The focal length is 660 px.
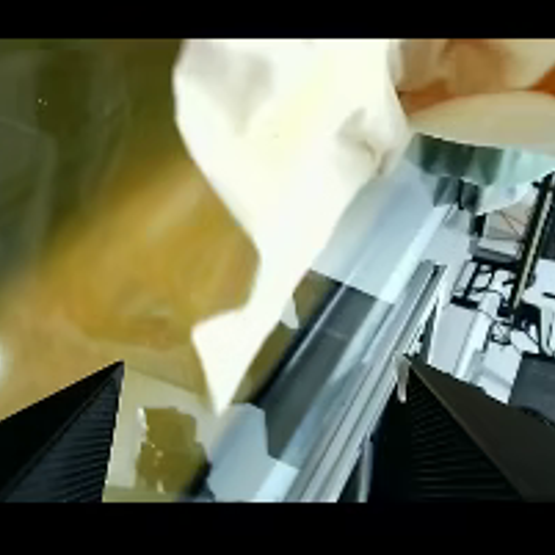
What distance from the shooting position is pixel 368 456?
1.838 ft

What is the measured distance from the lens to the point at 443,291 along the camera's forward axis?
71.0cm

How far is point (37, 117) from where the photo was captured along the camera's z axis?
0.172 m

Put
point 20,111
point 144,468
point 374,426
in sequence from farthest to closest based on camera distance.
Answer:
point 374,426
point 144,468
point 20,111

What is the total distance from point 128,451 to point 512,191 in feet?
1.840

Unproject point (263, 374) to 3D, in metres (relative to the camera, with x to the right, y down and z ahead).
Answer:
(-0.008, 0.059, 0.402)

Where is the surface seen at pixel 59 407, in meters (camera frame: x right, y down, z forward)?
(-0.033, 0.020, 0.100)

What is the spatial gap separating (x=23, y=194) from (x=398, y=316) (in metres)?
0.490

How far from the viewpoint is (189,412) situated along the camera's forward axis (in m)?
0.307

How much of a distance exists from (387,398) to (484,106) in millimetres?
289

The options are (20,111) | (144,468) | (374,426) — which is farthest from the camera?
(374,426)

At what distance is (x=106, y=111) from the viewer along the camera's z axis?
194 millimetres

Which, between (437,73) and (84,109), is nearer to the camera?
(84,109)

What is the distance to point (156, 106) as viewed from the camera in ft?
0.697

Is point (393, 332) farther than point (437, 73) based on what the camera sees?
Yes

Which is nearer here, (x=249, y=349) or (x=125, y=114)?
(x=125, y=114)

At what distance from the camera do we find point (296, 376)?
1.415 feet

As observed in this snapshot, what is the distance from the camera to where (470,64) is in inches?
14.17

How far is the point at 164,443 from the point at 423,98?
23.8cm

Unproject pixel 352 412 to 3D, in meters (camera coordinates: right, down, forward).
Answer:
(0.060, 0.109, 0.535)

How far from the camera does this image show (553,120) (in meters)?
0.328

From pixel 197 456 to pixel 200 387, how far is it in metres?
0.049

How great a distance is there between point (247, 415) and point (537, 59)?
245mm
